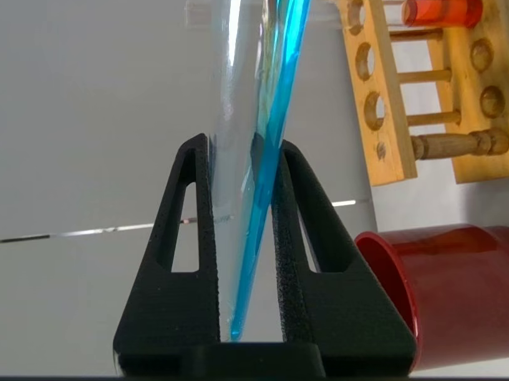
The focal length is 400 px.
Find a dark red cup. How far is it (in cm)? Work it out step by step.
Pixel: (481, 289)
Endpoints: (455, 225), (475, 361)
Size in the image = √((475 - 455)² + (361 - 225)²) = 137 px
True size ≈ 7.4 cm
Distance = focal length × true size / size in the image = 400 × 7.4 / 137 = 21.6 cm
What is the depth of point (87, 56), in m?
0.448
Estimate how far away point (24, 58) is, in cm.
44.6
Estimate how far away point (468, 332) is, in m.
0.207
